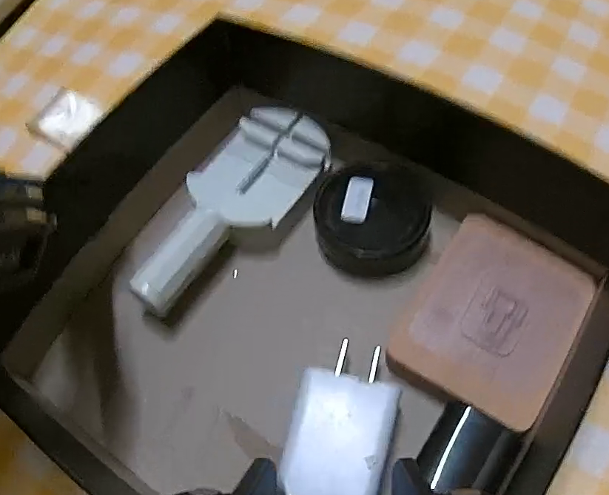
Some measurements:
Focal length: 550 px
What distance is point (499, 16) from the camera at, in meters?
~0.311 meters
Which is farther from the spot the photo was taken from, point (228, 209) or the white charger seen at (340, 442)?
point (228, 209)
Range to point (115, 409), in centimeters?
~21.5 centimeters
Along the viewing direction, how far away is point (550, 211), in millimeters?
~200 millimeters
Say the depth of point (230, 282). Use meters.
~0.239 meters
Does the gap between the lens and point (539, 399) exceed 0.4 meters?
nope
